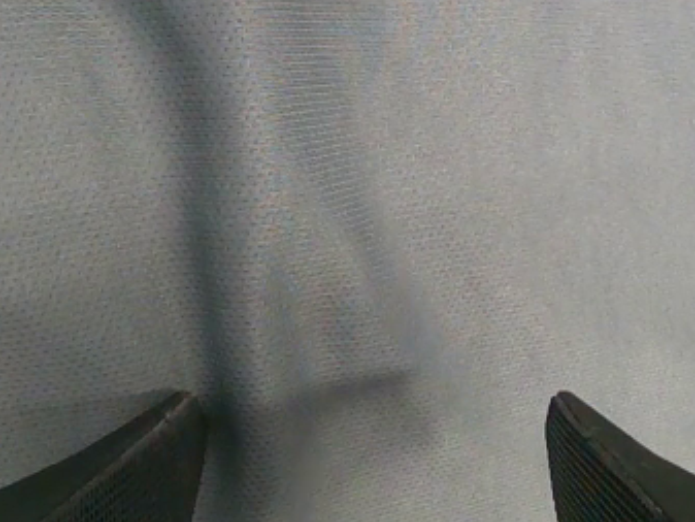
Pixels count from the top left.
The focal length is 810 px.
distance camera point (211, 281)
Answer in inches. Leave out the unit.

5.9

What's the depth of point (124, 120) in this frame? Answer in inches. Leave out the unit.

5.6

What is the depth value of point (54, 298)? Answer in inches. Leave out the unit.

5.6

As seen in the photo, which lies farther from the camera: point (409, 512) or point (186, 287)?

point (409, 512)

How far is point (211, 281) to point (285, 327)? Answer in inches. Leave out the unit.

0.7

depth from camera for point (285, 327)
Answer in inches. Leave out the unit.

6.2

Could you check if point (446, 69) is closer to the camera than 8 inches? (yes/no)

Yes.

